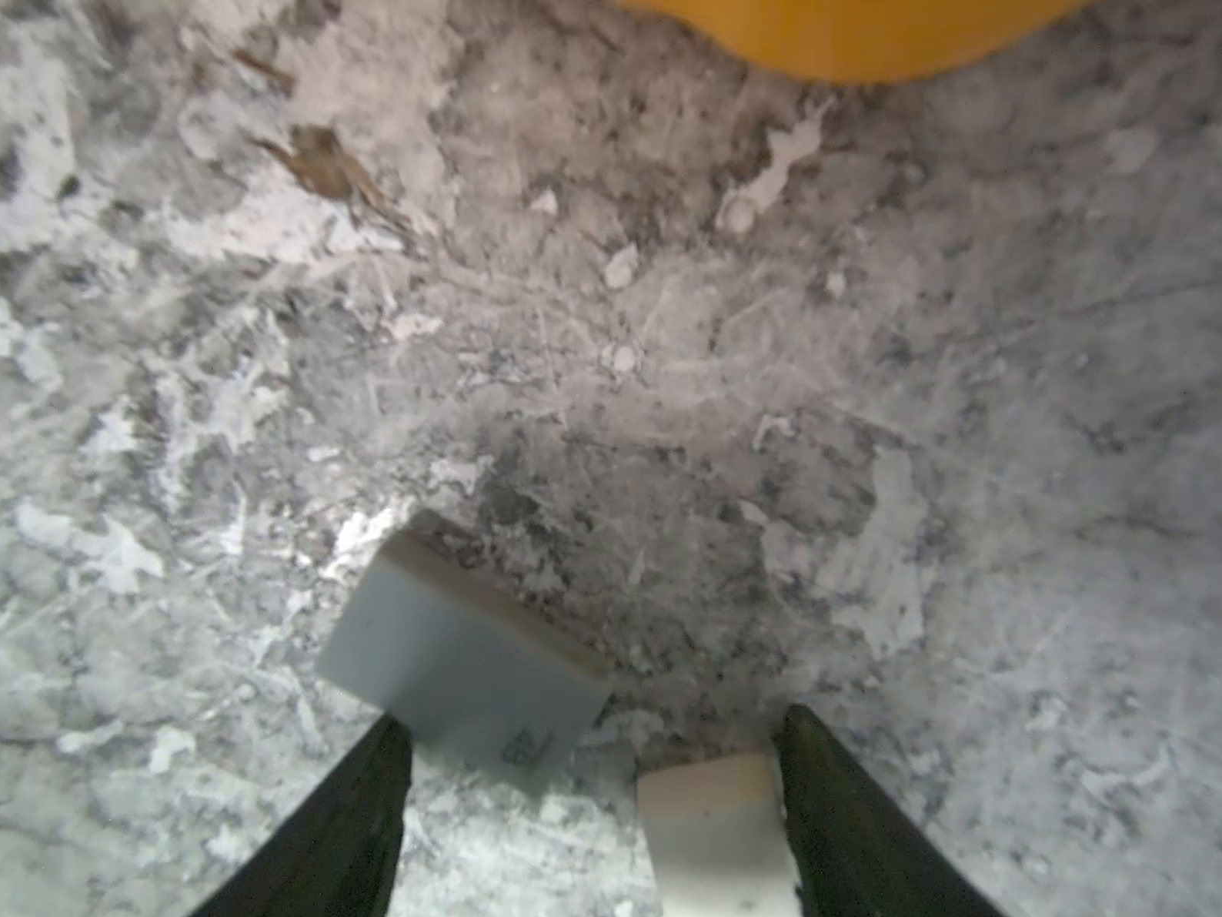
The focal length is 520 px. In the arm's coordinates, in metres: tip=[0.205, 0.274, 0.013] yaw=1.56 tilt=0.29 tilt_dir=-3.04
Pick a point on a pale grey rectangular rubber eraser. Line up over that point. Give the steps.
Pale grey rectangular rubber eraser: pixel (459, 664)
Going straight down, the gripper lands at: (600, 731)
Error right in the picture ≈ -0.023 m
Error up in the picture ≈ 0.020 m
Picture right, in the arm's axes = (cos(yaw), sin(yaw)) = (cos(1.56), sin(1.56)) = (0.011, 1.000)
Picture up, in the arm's axes = (-sin(yaw), cos(yaw)) = (-1.000, 0.011)
Move = error right * picture right + error up * picture up = -0.023 * (0.011, 1.000) + 0.020 * (-1.000, 0.011) = (-0.020, -0.023) m
Goal = tip + move = (0.205, 0.274) + (-0.020, -0.023) = (0.185, 0.251) m
Length of the move = sqrt((-0.020)^2 + (-0.023)^2) = 0.030 m
Already lined up (within 0.02 m)? 0.030 >= 0.02, so no
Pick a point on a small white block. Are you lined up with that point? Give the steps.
Small white block: pixel (714, 831)
Going straight down, the gripper lands at: (600, 731)
Error right in the picture ≈ 0.020 m
Error up in the picture ≈ -0.010 m
Picture right, in the arm's axes = (cos(yaw), sin(yaw)) = (cos(1.56), sin(1.56)) = (0.011, 1.000)
Picture up, in the arm's axes = (-sin(yaw), cos(yaw)) = (-1.000, 0.011)
Move = error right * picture right + error up * picture up = 0.020 * (0.011, 1.000) + (-0.010) * (-1.000, 0.011) = (0.010, 0.020) m
Goal = tip + move = (0.205, 0.274) + (0.010, 0.020) = (0.215, 0.294) m
Length of the move = sqrt(0.010^2 + 0.020^2) = 0.022 m
Lined up (within 0.02 m)? 0.022 >= 0.02, so no
